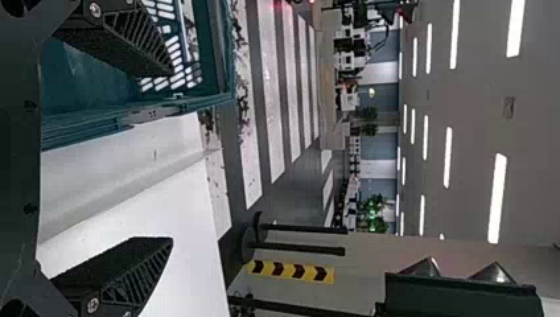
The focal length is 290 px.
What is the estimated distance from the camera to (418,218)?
8.68m

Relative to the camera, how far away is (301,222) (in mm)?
4833

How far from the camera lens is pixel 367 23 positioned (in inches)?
360.85

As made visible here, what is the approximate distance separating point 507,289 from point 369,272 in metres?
1.09

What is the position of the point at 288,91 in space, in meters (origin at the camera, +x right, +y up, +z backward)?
(0.118, 0.919, -4.032)

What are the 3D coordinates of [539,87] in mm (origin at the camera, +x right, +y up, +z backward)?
(2531, 678, -2773)

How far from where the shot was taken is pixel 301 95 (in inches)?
189.60

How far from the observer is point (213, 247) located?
2.048 ft

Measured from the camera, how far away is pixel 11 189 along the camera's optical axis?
11.2cm

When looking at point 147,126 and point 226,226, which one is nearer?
point 147,126

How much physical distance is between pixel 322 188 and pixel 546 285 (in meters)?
5.04

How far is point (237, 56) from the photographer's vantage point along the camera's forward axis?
2457mm

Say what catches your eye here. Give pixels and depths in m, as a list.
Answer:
- crate (139, 115): 0.233 m

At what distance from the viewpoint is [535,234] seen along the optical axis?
281.8 centimetres

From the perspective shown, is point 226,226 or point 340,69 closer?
point 226,226

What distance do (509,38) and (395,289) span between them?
343.0 cm

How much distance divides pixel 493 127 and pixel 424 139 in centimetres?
423.3

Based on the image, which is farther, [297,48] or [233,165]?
[297,48]
